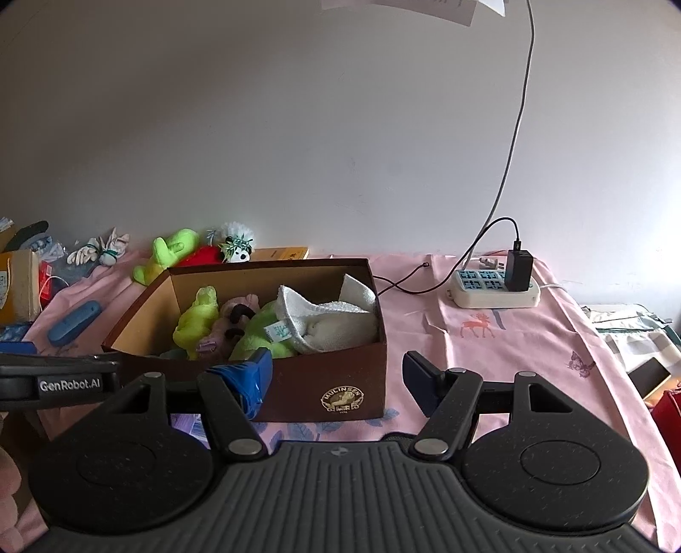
**Question:** what's the real distance the point at <444, 142> to the point at <251, 15>
**Answer:** ~53.7 cm

**Question:** what's the real distance the point at <318, 86> to the point at <184, 273>
**Answer:** ~47.0 cm

**Question:** what's the real distance the point at <118, 317> to the point at <365, 274>
**Answer:** ~50.6 cm

